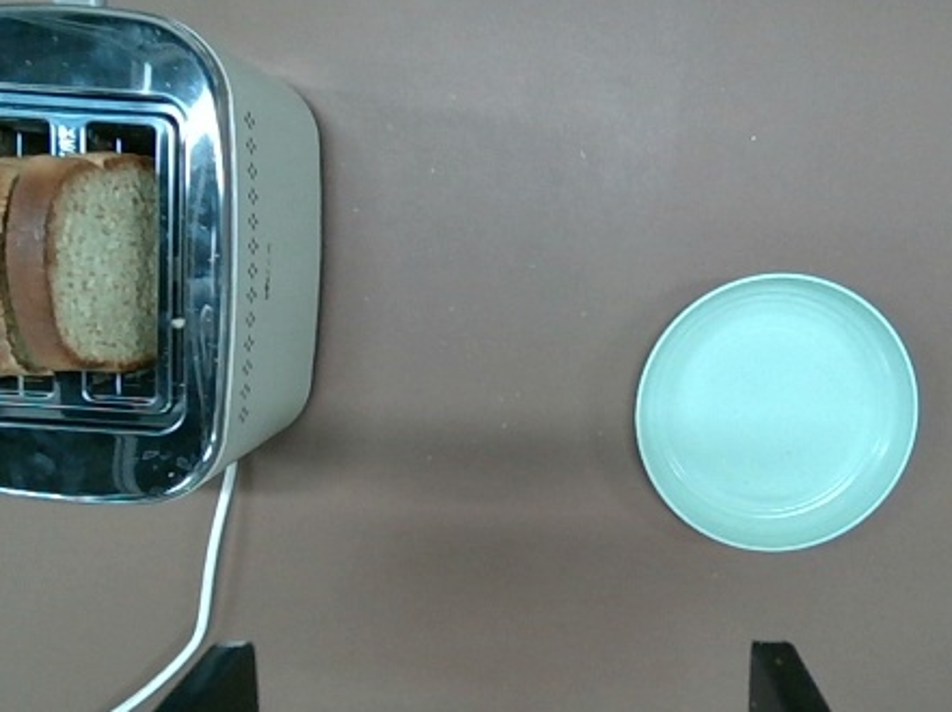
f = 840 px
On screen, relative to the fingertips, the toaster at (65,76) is higher.
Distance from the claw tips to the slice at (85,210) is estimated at 0.330 m.
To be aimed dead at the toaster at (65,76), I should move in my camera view up.
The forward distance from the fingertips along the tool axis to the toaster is 0.252 m.
